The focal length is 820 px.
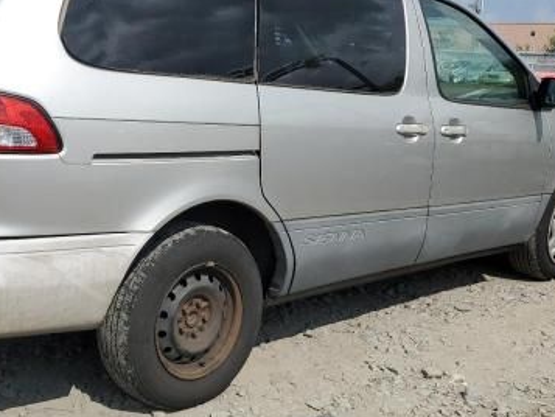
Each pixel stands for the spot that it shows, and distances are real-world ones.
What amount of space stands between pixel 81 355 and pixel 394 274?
1.65 m

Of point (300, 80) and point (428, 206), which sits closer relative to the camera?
point (300, 80)

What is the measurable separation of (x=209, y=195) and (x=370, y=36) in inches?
53.2

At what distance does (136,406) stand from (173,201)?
0.90 m

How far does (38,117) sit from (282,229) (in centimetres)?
124

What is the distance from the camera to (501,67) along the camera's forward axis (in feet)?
16.2

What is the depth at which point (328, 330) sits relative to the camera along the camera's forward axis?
440cm

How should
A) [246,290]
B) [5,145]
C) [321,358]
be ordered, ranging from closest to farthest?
[5,145] → [246,290] → [321,358]

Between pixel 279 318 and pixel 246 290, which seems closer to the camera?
pixel 246 290

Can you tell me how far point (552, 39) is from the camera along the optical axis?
71.4m

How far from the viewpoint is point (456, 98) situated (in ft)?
14.5

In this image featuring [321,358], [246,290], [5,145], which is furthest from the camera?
[321,358]

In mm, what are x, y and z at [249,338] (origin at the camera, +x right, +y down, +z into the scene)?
(-120, 548, 3484)

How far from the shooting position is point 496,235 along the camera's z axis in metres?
4.95

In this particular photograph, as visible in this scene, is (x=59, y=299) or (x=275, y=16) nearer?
(x=59, y=299)

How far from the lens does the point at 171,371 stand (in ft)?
10.7

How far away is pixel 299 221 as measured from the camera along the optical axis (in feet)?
11.8

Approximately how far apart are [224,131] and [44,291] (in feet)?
3.10

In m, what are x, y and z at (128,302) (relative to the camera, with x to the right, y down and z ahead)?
(-0.55, 0.35, 3.00)

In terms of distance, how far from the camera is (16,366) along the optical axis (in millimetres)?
3533

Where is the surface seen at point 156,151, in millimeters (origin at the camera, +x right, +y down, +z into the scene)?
(-444, -208, 2969)

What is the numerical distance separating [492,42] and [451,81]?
0.67 meters

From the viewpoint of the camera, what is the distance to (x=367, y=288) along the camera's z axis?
201 inches
